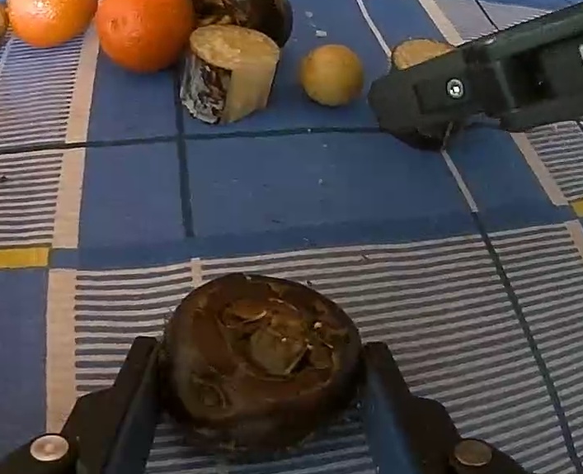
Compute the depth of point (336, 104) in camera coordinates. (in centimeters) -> Point (336, 104) sits about 18.4 centimeters away.
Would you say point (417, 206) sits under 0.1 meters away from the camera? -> no
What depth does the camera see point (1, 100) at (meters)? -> Roughly 0.171 meters.
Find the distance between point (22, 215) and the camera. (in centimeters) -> About 14.2 centimeters from the camera.
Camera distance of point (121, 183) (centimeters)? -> Roughly 15.5 centimeters.
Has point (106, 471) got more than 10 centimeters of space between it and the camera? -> no
